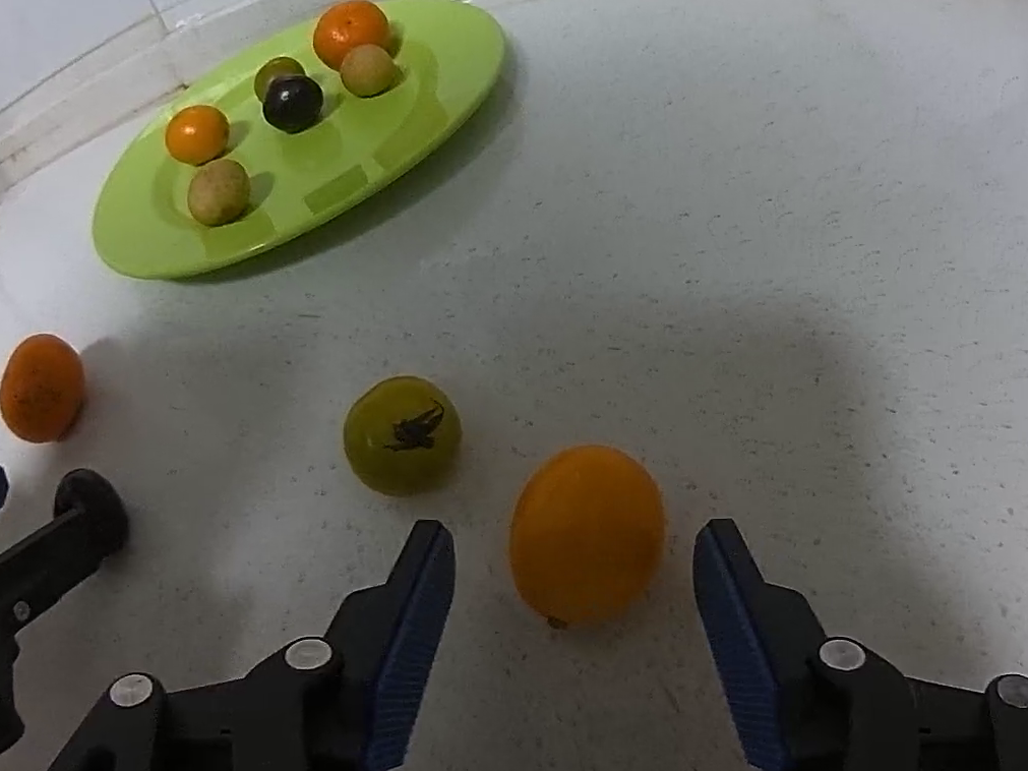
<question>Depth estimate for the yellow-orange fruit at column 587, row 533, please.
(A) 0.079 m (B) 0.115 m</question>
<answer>(B)</answer>
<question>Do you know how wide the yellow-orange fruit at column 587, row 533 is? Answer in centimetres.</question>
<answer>3.1 cm</answer>
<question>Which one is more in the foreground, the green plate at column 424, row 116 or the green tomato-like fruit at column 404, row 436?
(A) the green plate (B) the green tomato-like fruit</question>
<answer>(B)</answer>
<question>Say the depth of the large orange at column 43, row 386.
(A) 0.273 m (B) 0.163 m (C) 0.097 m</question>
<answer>(B)</answer>
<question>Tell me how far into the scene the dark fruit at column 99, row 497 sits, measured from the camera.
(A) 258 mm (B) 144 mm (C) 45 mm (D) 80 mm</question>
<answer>(B)</answer>
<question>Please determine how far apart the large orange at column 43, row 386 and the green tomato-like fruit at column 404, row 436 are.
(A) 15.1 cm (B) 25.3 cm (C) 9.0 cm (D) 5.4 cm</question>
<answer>(A)</answer>
